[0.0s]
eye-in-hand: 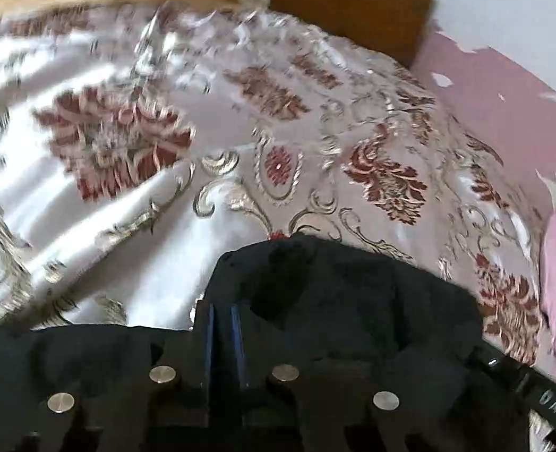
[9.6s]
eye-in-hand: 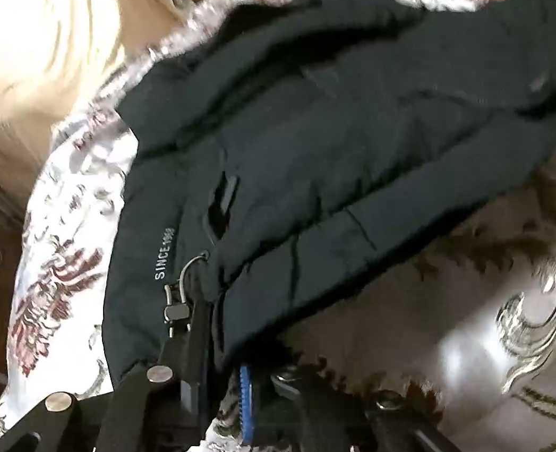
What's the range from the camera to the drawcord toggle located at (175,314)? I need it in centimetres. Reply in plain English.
10.3 centimetres, roughly.
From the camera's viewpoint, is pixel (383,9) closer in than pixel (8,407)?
no
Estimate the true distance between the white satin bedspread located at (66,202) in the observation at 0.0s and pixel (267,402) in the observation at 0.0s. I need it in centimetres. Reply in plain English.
Just about 20.1 centimetres.
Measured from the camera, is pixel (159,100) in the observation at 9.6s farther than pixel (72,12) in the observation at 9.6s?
no
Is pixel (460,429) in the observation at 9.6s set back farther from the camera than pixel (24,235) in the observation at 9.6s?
no
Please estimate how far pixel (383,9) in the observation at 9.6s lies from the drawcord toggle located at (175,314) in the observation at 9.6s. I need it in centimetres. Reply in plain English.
Looks like 48.6 centimetres.
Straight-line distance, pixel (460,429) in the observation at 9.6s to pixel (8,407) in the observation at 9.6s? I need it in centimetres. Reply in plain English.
Roughly 34.1 centimetres in a straight line.
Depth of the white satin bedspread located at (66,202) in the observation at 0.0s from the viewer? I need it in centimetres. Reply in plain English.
The depth is 19.6 centimetres.
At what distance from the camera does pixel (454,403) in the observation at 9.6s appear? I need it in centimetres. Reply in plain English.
That's 12.0 centimetres.
